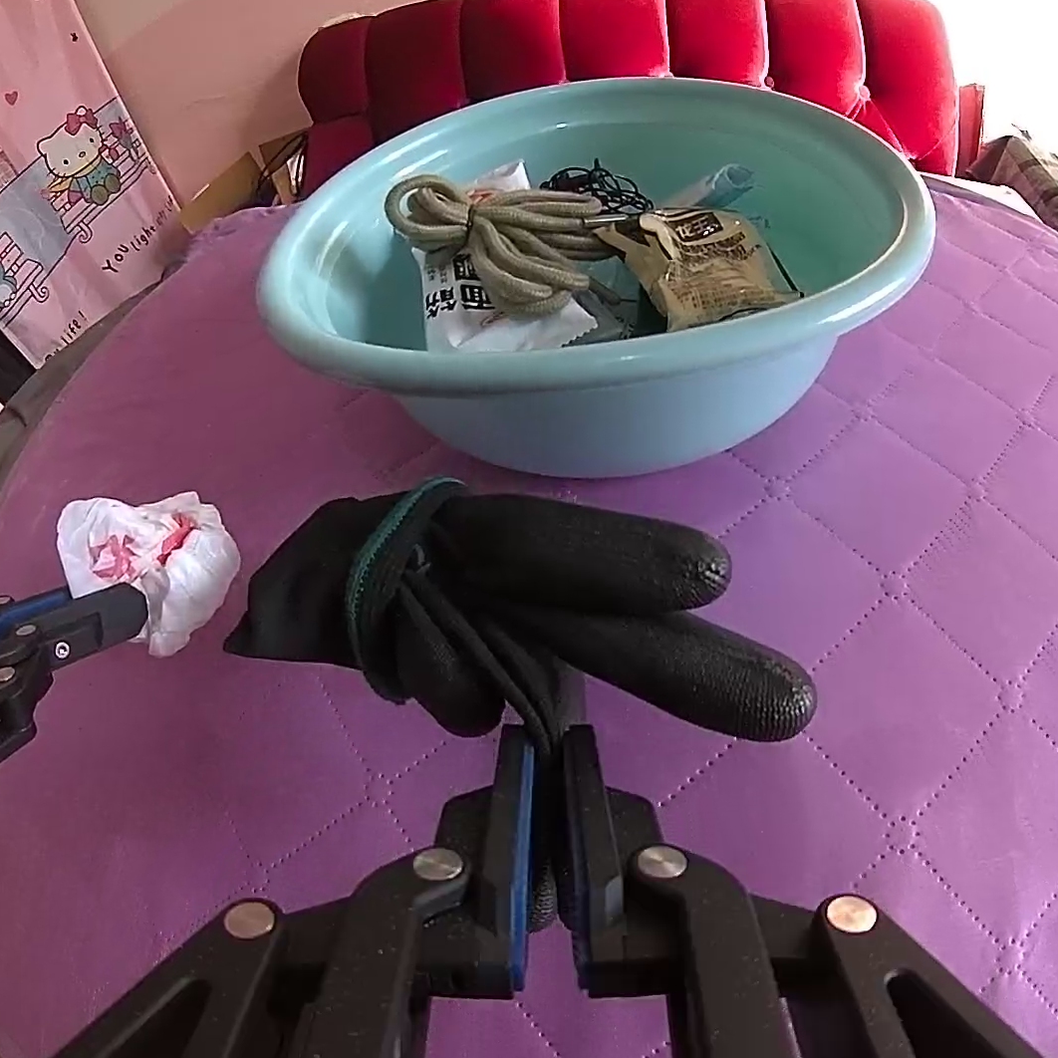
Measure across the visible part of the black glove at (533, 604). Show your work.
Actual size ≈ 4.5 cm
Edges: (514, 707), (553, 502)
Apparent size = sqrt((553 - 514)^2 + (707 - 502)^2) = 209 px
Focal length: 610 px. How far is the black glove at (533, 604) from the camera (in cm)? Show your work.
Depth = focal length * actual size / apparent size = 610 * 4.5 / 209 = 13.1 cm
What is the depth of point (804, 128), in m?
0.212
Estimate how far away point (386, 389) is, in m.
0.153
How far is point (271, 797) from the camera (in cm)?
19.8
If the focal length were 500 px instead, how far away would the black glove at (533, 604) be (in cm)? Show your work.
Depth = focal length * actual size / apparent size = 500 * 4.5 / 209 = 10.8 cm
